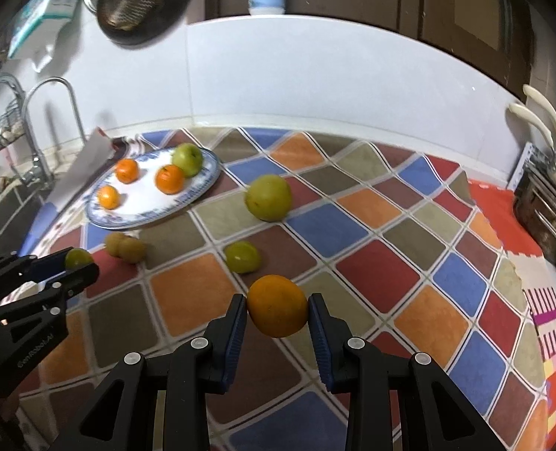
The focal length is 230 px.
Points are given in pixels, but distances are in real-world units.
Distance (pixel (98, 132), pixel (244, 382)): 512 millimetres
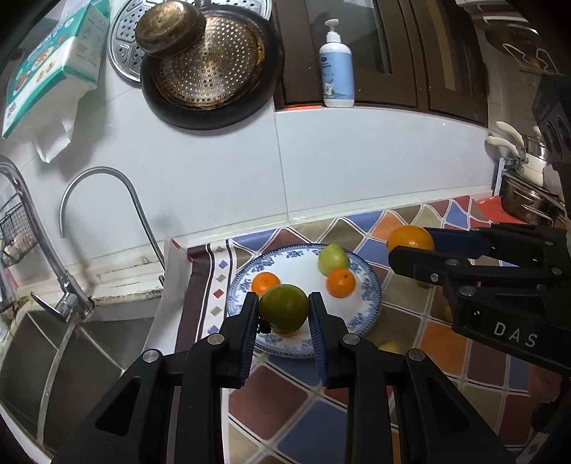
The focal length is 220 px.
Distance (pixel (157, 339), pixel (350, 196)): 419 millimetres
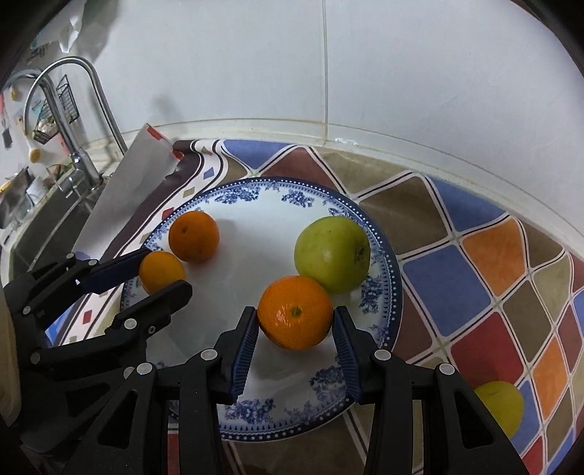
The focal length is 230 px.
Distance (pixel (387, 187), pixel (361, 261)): 93 millimetres
